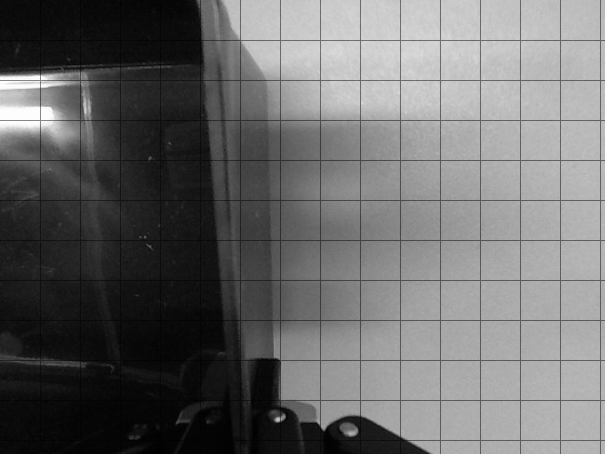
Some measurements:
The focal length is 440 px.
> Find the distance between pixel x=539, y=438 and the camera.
The camera depth at pixel x=539, y=438 is 0.260 m.
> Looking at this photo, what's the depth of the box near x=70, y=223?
The distance from the camera to the box near x=70, y=223 is 0.210 m.
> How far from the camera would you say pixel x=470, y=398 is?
Looking through the camera, pixel x=470, y=398 is about 0.258 m away.
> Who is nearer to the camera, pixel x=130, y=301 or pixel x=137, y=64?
Pixel x=130, y=301 and pixel x=137, y=64 differ in depth, and the closer of them is pixel x=137, y=64.
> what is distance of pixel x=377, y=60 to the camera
The depth of pixel x=377, y=60 is 0.219 m.
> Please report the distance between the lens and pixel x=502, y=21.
Pixel x=502, y=21 appears at a camera distance of 0.210 m.
